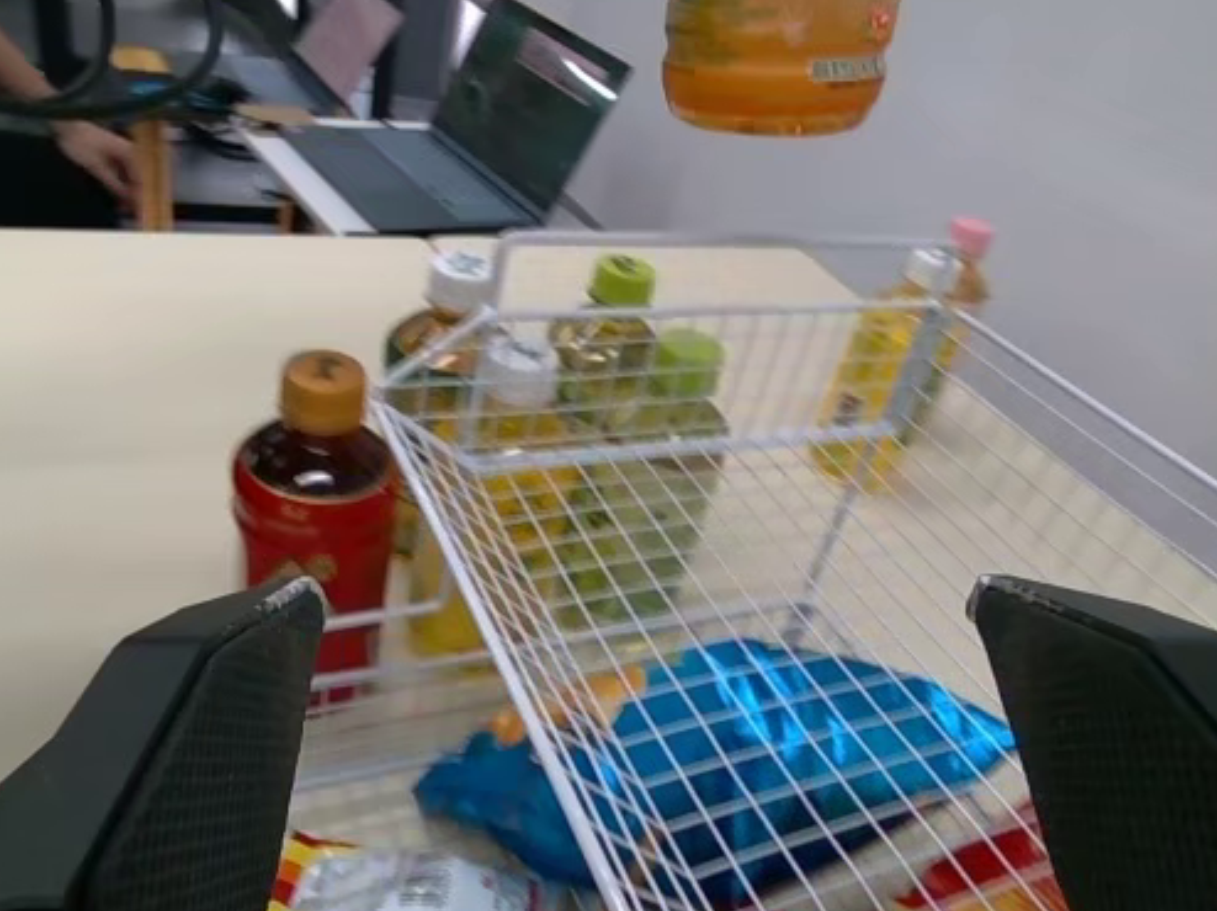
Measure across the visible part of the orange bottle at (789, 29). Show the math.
True size ≈ 5.9 cm
Endpoints: (668, 29), (893, 29)
Apparent size = 893 − 668 = 225 px
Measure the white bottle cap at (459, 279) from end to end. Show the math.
True size ≈ 2.9 cm
Endpoints: (453, 313), (465, 253)
Apparent size = √((465 − 453)² + (313 − 253)²) = 61 px
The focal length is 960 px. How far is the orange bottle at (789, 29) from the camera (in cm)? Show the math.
Distance from the camera = focal length × true size / apparent size = 960 × 5.9 / 225 = 25.2 cm
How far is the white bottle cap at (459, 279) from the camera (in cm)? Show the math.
Distance from the camera = focal length × true size / apparent size = 960 × 2.9 / 61 = 45.6 cm
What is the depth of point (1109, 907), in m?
0.078
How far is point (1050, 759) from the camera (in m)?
0.088
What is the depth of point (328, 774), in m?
0.377
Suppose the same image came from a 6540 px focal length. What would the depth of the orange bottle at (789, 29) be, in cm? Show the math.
Distance from the camera = focal length × true size / apparent size = 6540 × 5.9 / 225 = 171.5 cm
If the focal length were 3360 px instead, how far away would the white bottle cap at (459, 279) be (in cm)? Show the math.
Distance from the camera = focal length × true size / apparent size = 3360 × 2.9 / 61 = 159.7 cm
